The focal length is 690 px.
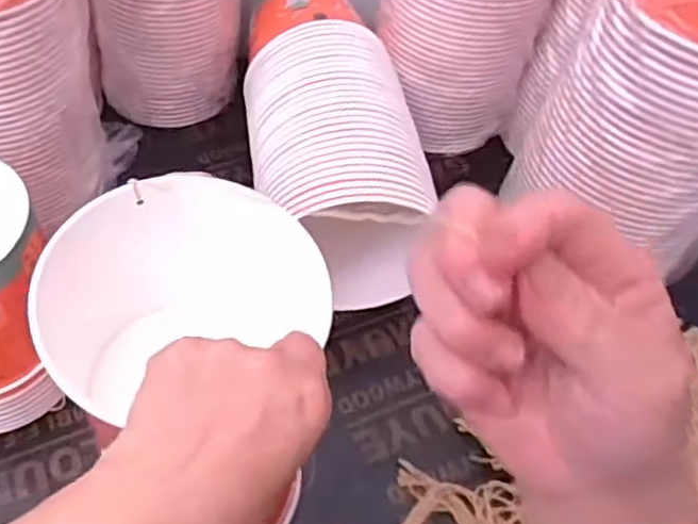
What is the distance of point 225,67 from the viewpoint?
2.578 ft

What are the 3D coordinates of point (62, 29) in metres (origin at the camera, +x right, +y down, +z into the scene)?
(-0.231, -0.187, 0.507)

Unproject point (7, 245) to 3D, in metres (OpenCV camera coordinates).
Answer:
(-0.242, -0.010, 0.452)

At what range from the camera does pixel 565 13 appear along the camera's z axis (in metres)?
0.74

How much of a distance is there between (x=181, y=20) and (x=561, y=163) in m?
0.38

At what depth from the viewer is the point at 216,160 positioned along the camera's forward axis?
772 millimetres

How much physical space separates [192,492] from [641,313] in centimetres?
17.6

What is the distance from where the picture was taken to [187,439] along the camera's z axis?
28.9cm

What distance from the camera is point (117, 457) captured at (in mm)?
285

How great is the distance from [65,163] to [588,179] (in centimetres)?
45.4

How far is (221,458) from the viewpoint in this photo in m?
0.29

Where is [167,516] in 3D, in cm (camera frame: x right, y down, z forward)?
(-7.5, 10.1, 28.0)

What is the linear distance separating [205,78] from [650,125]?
43.6 cm

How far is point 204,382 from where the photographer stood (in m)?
0.30

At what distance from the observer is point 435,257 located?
0.815ft

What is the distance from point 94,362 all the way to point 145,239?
9.6cm

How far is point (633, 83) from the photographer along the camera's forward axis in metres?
0.57
